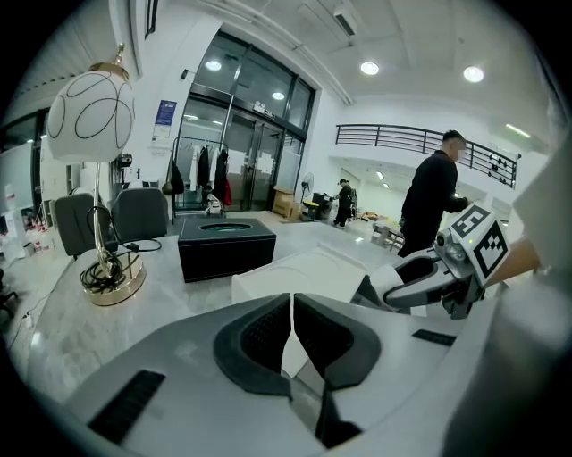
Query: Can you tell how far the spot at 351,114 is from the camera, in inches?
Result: Around 150.9 in.
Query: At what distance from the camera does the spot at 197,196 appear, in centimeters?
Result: It's 266.3 cm away.
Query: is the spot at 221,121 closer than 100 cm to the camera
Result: no
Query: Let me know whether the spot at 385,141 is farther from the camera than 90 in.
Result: yes
